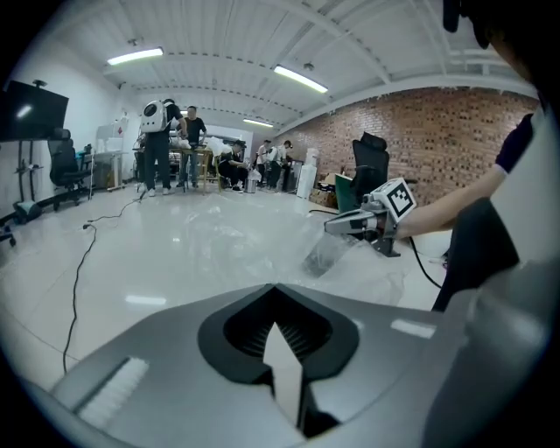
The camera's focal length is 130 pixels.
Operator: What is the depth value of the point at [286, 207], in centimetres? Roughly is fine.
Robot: 189
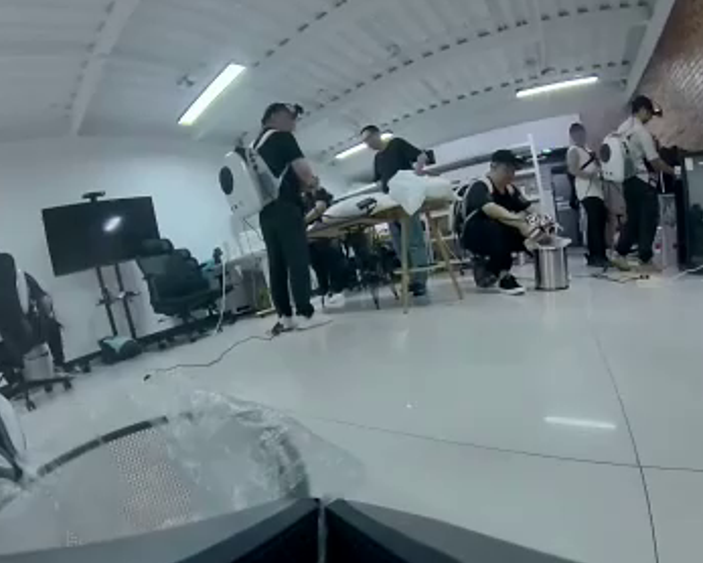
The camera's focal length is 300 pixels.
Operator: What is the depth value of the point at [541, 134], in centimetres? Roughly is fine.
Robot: 502
